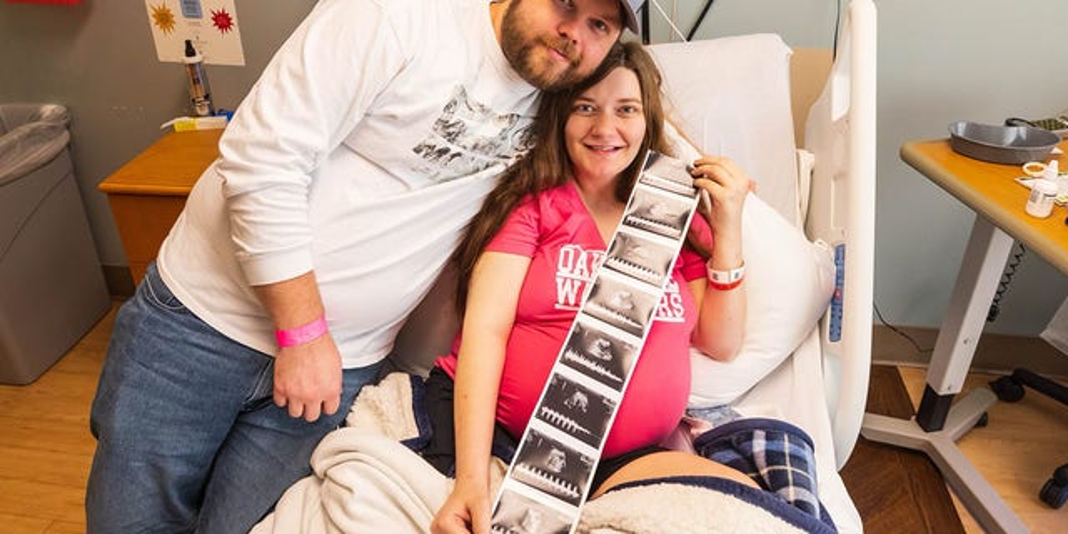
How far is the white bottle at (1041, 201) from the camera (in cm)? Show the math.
Endpoints: (1046, 179), (1035, 218)
True size ≈ 7.5 cm
Size in pixels = √((1046 - 1035)² + (218 - 179)²) = 41 px
Focal length ≈ 750 px
Distance = focal length × true size / size in pixels = 750 × 7.5 / 41 = 137.2 cm
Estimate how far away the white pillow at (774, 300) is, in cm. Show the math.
Endpoints: (765, 201), (692, 408)
True size ≈ 40.0 cm
Size in pixels = √((765 - 692)² + (408 - 201)²) = 219 px
Distance = focal length × true size / size in pixels = 750 × 40.0 / 219 = 137.0 cm
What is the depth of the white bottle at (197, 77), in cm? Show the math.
Endpoints: (188, 39), (205, 116)
True size ≈ 22.1 cm
Size in pixels = √((205 - 188)² + (116 - 39)²) = 79 px
Distance = focal length × true size / size in pixels = 750 × 22.1 / 79 = 209.8 cm
